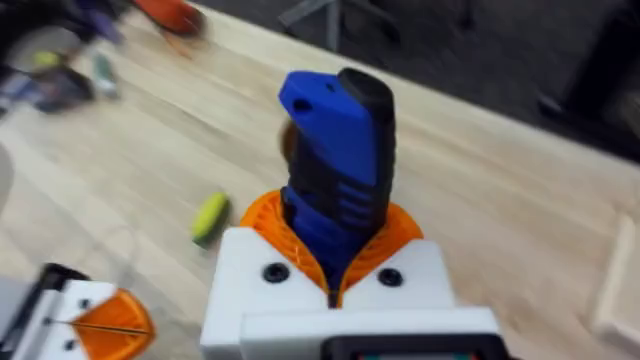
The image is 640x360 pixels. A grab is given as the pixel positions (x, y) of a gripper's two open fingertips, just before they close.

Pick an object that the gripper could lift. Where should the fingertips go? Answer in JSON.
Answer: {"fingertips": [[199, 210], [231, 221]]}

